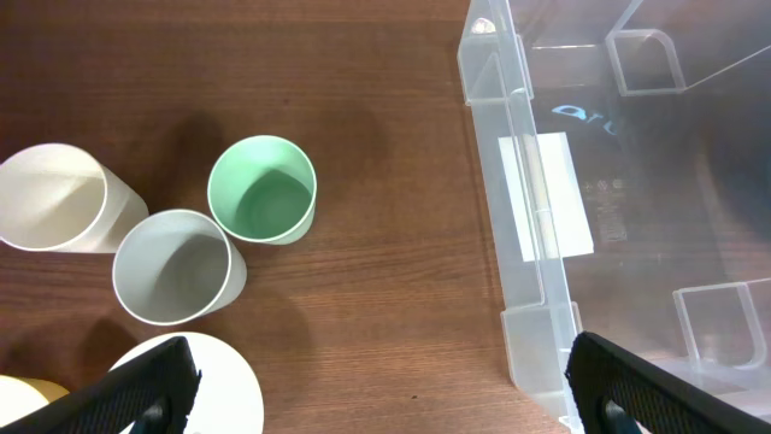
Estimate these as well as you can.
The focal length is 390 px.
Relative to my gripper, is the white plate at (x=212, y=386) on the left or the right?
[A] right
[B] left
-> [B] left
